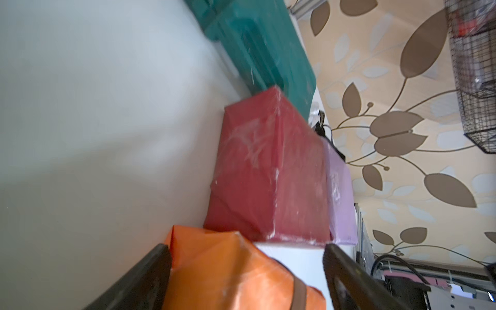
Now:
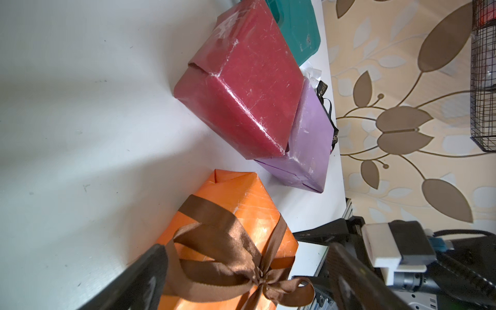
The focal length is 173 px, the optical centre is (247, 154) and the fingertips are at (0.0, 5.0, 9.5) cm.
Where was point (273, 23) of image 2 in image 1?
[295, 112]
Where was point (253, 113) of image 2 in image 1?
[304, 237]
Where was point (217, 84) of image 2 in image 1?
[274, 242]
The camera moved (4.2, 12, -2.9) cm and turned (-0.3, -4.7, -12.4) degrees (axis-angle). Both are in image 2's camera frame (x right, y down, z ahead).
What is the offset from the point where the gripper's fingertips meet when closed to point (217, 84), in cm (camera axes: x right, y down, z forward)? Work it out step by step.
Match in image 1: (274, 242)
Lens distortion: small
Without the rotation = (274, 242) rotated by (0.3, 4.7, 12.4) degrees = (269, 247)
Shift in y = 247 - 84 = 163 px
Pixels from centre = 247 - 154 = 93 px
Depth = (focal length * move down - pixels from centre * move ahead) / shift = (173 * 12 - 93 * (-2.9)) / 163 = (2076 - (-269.7)) / 163 = 2345.7 / 163 = 14.4 cm
Right of the camera ~ -2.5 cm
Down from the camera ~ -5.5 cm
From the fingertips = (right, down, depth) - fingertips = (-2.5, -5.5, 14.4) - (0.0, 5.0, 9.5) = (-2.5, -10.5, 4.9) cm
Is that point where the fingertips would close? no
